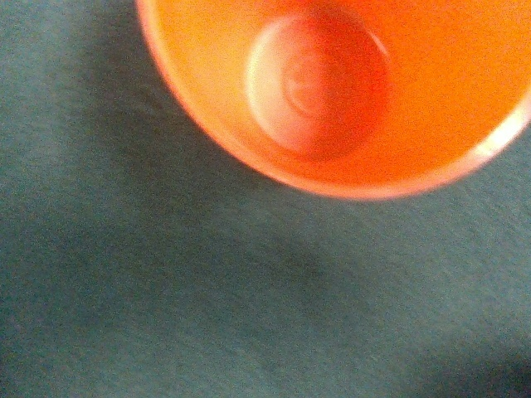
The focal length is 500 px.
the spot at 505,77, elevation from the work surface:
71 mm
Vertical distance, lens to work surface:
175 mm
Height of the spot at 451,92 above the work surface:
49 mm
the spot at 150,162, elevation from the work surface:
0 mm
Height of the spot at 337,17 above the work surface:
0 mm
